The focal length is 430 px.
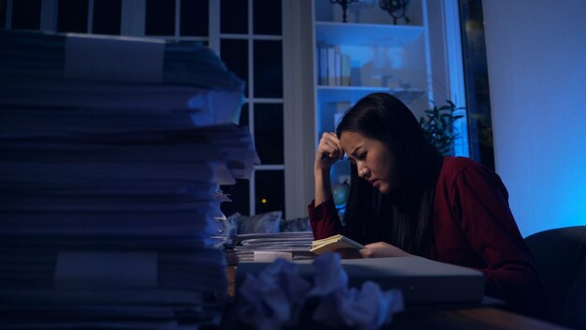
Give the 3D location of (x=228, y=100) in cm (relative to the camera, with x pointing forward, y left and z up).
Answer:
(40, 6, 6)

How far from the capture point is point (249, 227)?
10.6 ft

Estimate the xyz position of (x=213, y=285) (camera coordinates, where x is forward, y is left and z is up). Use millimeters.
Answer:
(357, 66, -101)

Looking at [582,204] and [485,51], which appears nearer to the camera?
[582,204]

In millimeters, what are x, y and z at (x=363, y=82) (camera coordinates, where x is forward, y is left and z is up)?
(3791, -627, 727)

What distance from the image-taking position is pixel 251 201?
148 inches

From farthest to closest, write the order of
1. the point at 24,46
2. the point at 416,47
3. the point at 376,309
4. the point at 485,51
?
the point at 416,47, the point at 485,51, the point at 24,46, the point at 376,309

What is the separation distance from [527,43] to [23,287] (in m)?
3.09

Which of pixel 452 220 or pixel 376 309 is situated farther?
pixel 452 220

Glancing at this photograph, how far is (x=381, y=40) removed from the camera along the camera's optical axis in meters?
3.73

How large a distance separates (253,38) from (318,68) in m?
0.85

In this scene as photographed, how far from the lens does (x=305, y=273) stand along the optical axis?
39cm

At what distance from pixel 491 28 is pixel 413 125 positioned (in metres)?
2.20

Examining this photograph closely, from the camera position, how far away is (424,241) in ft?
3.63

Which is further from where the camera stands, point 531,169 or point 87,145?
point 531,169

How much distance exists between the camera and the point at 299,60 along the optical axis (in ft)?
12.6

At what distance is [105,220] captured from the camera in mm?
352

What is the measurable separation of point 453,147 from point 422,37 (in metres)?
1.05

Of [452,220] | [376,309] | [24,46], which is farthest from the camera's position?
[452,220]

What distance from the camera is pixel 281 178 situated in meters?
3.76

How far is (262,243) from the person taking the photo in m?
0.98

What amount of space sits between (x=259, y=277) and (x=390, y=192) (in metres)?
1.03

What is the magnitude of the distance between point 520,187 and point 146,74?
298cm
